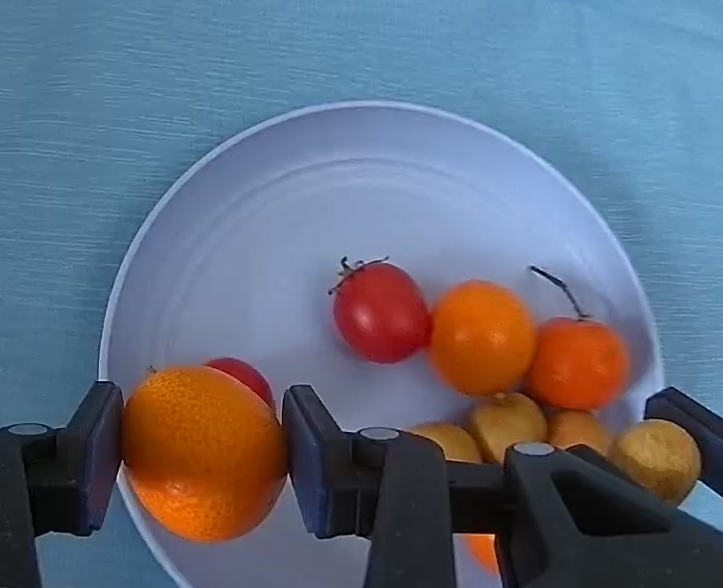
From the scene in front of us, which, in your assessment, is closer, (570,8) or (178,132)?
(178,132)

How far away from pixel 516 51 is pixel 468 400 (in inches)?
6.43

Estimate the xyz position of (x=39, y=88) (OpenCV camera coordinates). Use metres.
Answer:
(-0.122, -0.079, 0.244)

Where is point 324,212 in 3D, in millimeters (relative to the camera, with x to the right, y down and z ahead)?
(-13, -28, 250)

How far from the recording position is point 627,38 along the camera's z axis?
33.0 centimetres

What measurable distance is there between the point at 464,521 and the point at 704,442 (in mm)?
97

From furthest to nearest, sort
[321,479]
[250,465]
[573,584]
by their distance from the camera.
[250,465] > [321,479] > [573,584]

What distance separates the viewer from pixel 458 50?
0.300 meters

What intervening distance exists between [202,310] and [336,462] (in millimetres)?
129

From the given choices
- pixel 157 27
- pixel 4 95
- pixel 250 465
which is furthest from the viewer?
pixel 157 27

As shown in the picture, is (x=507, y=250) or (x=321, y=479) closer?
(x=321, y=479)

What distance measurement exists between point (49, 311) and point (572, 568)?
19.7 cm

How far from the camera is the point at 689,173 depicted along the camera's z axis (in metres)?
0.311

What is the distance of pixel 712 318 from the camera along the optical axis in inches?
11.33

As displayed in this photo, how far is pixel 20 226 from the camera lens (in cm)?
22.6

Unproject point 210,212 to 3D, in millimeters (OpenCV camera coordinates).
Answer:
(-50, -27, 231)

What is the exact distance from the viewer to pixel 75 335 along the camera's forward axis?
0.721 ft

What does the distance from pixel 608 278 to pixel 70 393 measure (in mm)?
195

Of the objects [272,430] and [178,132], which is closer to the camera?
[272,430]

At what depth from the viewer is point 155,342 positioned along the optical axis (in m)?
0.215

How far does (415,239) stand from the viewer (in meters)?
0.257

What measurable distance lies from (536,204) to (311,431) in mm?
173

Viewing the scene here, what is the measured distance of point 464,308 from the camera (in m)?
0.225
